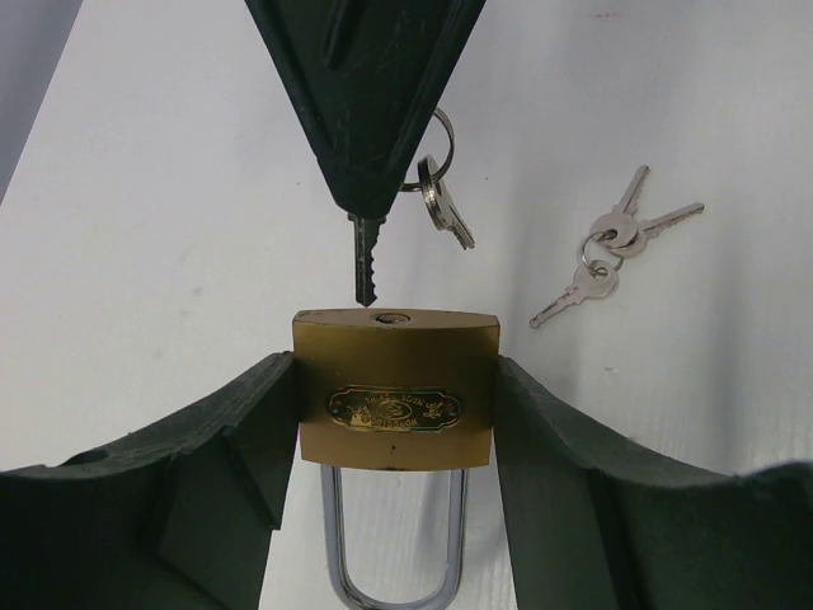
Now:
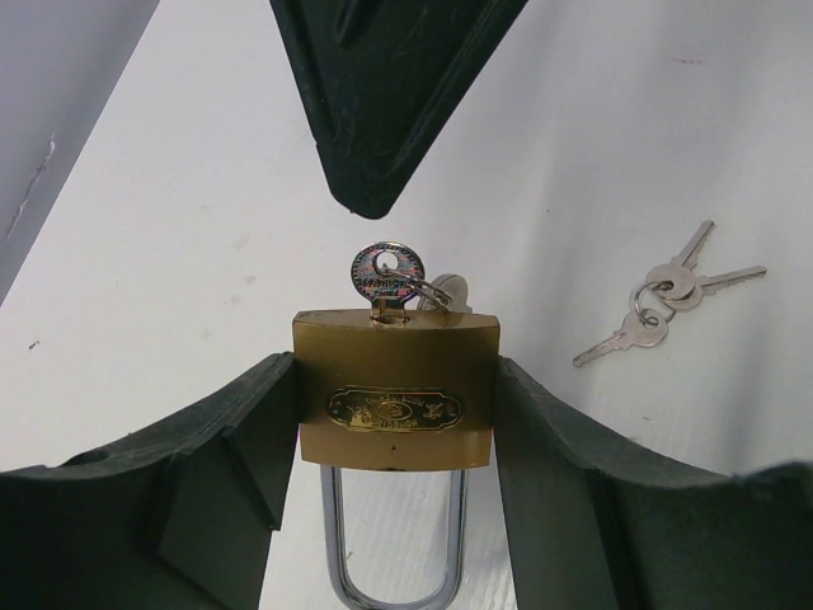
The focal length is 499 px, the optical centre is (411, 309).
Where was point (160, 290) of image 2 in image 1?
[106, 316]
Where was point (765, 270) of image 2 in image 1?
[703, 205]
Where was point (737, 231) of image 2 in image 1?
[671, 172]
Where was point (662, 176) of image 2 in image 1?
[593, 128]
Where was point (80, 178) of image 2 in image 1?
[9, 214]
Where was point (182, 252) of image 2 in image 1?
[124, 274]
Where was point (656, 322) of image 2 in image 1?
[605, 272]
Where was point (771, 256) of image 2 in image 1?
[707, 191]
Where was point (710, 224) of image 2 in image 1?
[645, 168]
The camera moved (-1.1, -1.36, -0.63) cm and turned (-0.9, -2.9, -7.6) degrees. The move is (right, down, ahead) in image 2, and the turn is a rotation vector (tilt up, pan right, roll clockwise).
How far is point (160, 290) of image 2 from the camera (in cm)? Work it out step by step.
In image 1: (106, 316)
Lens distortion: small
Without the rotation = (106, 316) rotated by (0.9, 2.9, 7.6) degrees = (142, 270)
Parallax in y = 270 - 290 = -20 px
Pixels from centre = 270 - 309 = -39 px
Depth = (focal length × move down - pixels from centre × move ahead) / parallax = (499 × (-1.36) - (-39) × (-0.63)) / (-20) = (-678.64 - 24.57) / (-20) = -703.21 / (-20) = 35.2 cm
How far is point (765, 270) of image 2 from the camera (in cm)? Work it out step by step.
In image 1: (703, 205)
Lens distortion: small
Without the rotation = (703, 205) rotated by (0.9, 2.9, 7.6) degrees = (751, 236)
Parallax in y = 236 - 270 = -34 px
Pixels from centre = 236 - 309 = -73 px
Depth = (focal length × move down - pixels from centre × move ahead) / parallax = (499 × (-1.36) - (-73) × (-0.63)) / (-34) = (-678.64 - 45.99) / (-34) = -724.63 / (-34) = 21.3 cm
